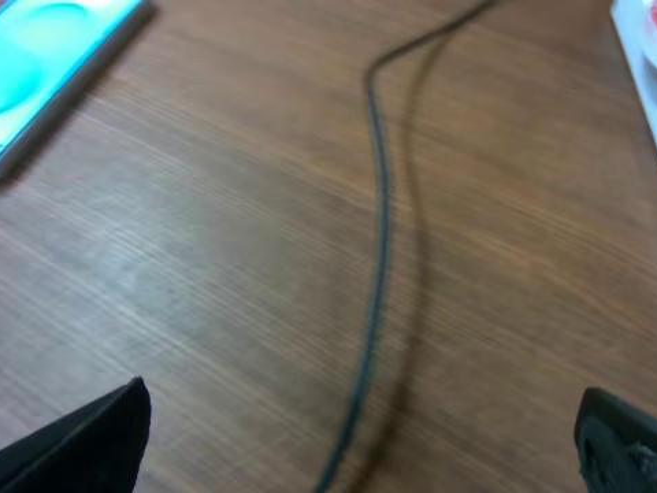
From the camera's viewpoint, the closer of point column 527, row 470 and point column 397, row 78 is point column 527, row 470.
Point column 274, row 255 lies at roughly 18 centimeters from the camera.
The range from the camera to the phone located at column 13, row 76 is 22 centimeters.
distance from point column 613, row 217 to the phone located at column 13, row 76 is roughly 28 centimeters
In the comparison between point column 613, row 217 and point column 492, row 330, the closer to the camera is point column 492, row 330.
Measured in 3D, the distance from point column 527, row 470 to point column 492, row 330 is 5 centimeters.
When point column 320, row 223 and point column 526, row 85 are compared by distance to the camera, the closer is point column 320, row 223.
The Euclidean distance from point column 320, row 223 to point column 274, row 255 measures 2 centimeters.
